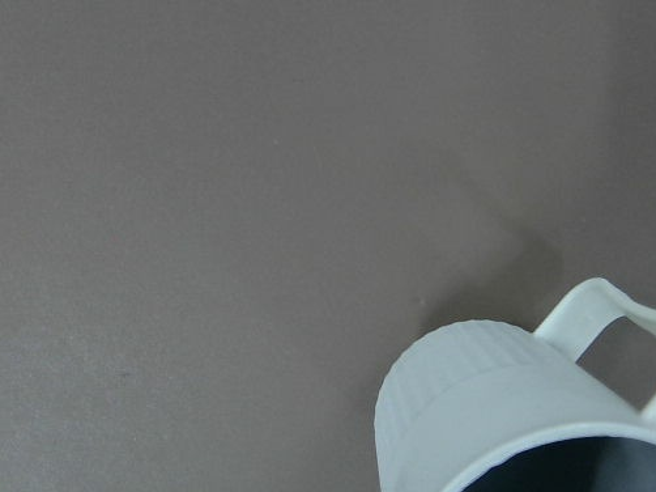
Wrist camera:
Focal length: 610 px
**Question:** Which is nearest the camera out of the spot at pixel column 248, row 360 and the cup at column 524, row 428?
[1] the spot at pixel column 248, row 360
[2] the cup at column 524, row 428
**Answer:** [2]

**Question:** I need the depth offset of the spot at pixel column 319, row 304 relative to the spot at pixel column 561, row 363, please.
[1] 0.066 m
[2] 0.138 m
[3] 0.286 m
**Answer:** [1]

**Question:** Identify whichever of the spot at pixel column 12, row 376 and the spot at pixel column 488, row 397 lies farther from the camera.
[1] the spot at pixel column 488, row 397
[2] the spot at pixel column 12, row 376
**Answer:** [2]

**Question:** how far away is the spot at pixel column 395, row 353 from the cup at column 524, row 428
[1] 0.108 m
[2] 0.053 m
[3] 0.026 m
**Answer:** [1]

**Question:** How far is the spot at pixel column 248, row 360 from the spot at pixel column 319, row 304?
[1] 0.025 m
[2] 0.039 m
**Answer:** [2]

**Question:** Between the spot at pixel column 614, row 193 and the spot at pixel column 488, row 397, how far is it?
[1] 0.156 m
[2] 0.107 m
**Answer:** [2]

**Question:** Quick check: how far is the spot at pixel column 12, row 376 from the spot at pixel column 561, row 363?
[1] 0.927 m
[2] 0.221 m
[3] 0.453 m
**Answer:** [2]

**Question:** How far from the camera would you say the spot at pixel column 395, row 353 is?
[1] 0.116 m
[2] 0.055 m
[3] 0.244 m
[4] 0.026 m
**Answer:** [3]

